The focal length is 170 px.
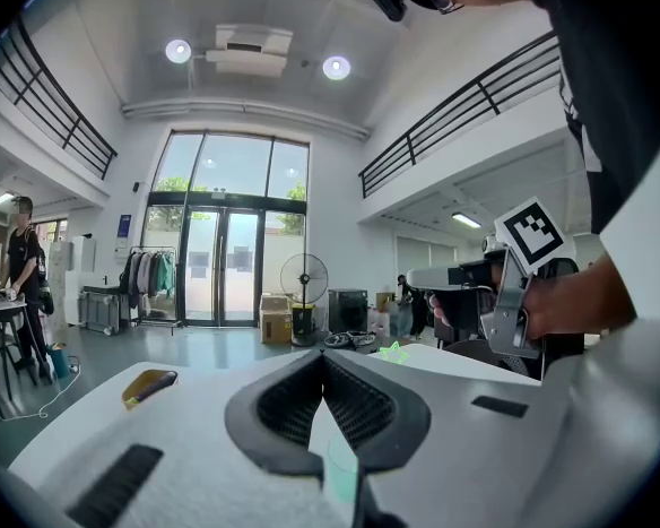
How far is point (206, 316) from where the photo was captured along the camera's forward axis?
9.937ft

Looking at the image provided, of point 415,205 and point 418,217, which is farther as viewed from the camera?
point 418,217

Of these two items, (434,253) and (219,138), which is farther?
(434,253)

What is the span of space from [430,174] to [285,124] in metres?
3.713

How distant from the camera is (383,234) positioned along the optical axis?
4593mm

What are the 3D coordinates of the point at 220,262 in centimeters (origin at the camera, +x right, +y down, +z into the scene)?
(-231.0, -2.9, 321.8)

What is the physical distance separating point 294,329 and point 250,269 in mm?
1593

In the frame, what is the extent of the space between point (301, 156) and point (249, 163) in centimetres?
137.5

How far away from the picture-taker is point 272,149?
3.804m

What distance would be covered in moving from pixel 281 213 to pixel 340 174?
6.093 feet

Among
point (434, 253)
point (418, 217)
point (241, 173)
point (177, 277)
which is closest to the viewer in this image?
point (177, 277)

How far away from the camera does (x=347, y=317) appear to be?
3087 millimetres

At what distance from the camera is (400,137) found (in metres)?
2.873

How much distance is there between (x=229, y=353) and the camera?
6.970 ft

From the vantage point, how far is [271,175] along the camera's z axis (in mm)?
3757

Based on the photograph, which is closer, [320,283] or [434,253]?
[320,283]

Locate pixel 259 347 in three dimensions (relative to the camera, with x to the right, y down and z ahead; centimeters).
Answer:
(-113.3, 136.1, 245.5)

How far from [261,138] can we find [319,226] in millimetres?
2892

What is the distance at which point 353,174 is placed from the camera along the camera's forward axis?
432.5 cm

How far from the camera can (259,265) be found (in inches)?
139.01

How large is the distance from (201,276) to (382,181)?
4.504 metres

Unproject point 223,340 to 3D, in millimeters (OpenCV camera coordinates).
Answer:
(-1858, 1353, 2511)

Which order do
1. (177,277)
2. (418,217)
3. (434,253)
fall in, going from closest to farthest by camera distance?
(177,277)
(418,217)
(434,253)
